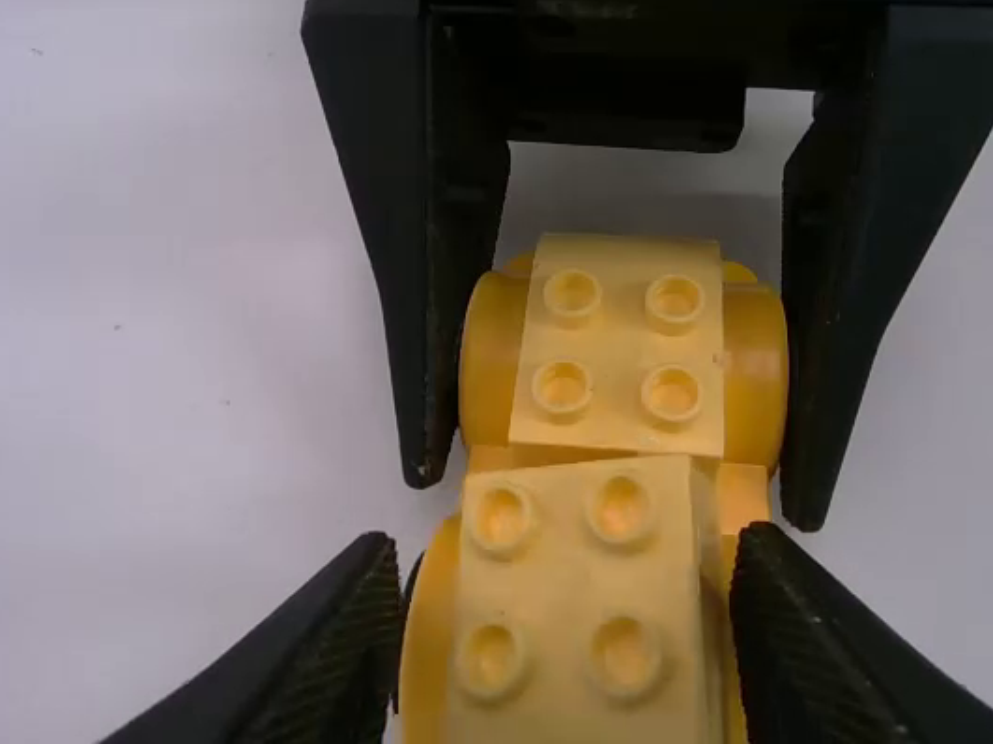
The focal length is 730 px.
Please tell me the depth of the paler yellow block near column 588, row 602 as seen from the camera. In centimeters, please. ~9 cm
